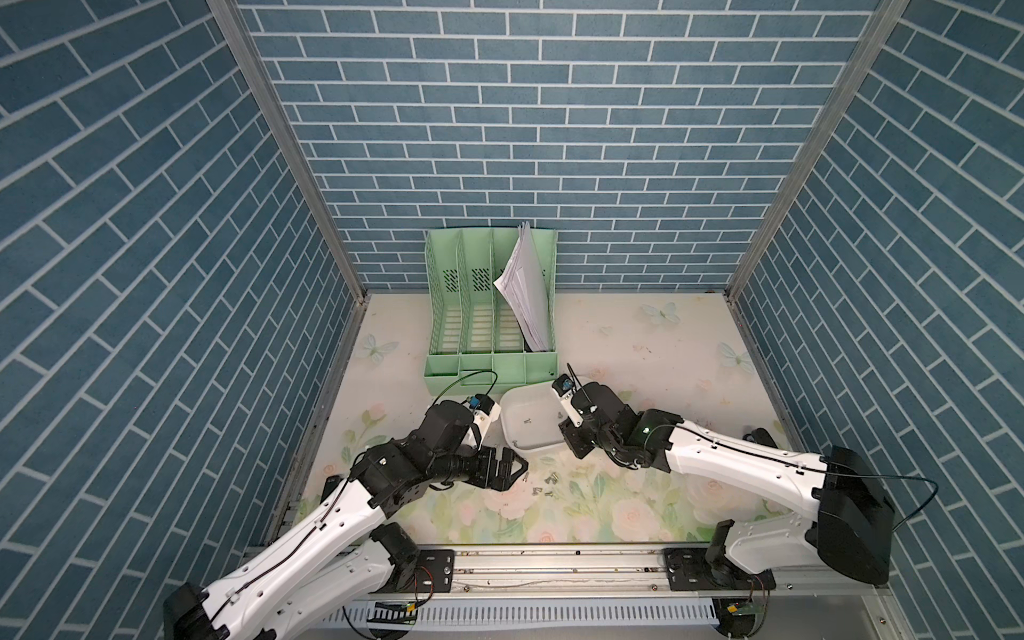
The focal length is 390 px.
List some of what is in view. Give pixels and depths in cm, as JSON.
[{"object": "aluminium base rail", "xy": [518, 572], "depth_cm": 76.4}]
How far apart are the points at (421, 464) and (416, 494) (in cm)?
3.9
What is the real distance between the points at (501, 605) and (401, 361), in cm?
62.3
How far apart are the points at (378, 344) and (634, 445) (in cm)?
79.6
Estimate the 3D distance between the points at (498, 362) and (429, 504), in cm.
35.1
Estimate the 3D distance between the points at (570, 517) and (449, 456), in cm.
35.8
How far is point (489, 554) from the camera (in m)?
0.784
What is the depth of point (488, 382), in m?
0.988
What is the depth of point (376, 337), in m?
1.117
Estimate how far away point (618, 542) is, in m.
0.792
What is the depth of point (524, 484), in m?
0.858
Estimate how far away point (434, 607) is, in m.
0.718
